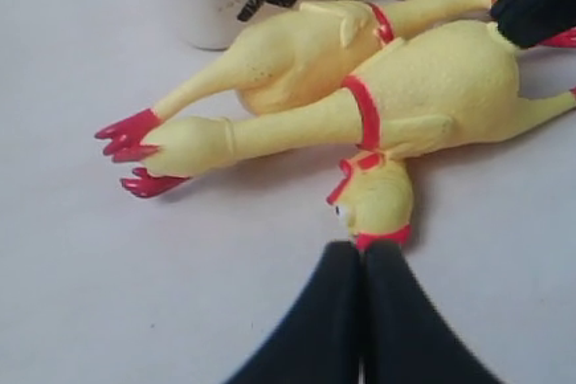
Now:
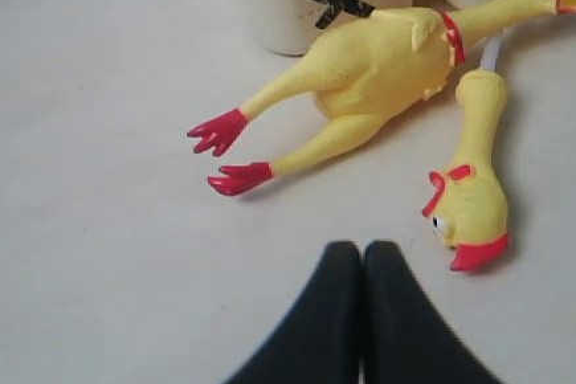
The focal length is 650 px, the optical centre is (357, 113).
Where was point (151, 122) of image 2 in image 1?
[62, 128]
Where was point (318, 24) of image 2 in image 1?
[240, 16]
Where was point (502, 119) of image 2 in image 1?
hidden
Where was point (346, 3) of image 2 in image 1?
out of view
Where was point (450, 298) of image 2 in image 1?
hidden
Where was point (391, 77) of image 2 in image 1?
[317, 72]
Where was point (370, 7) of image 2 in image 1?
out of view
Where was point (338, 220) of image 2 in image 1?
[268, 224]
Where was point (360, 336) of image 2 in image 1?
on the gripper
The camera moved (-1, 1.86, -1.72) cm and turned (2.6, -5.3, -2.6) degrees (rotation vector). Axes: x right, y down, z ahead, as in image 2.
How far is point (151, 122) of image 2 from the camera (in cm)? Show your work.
Match in image 1: (62, 128)
Lens distortion: small
Corrected for the turn = (62, 128) rotated by (-2.6, 5.3, 2.6) degrees = (130, 145)
Disparity in y = 145 - 122 = 23 px
Pixels from centre = 145 - 113 = 32 px
Depth = (focal length * move down - pixels from centre * move ahead) / disparity = (650 * 1.86 - 32 * (-1.72)) / 23 = (1209 - (-55.04)) / 23 = 1264.04 / 23 = 55.0 cm
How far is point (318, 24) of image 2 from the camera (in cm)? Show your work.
Match in image 1: (240, 16)
Lens distortion: small
Corrected for the turn = (240, 16) rotated by (-2.6, 5.3, 2.6) degrees = (305, 43)
Disparity in y = 43 - 24 = 19 px
Pixels from centre = 43 - 113 = -70 px
Depth = (focal length * move down - pixels from centre * move ahead) / disparity = (650 * 1.86 - (-70) * (-1.72)) / 19 = (1209 - 120.4) / 19 = 1088.6 / 19 = 57.3 cm
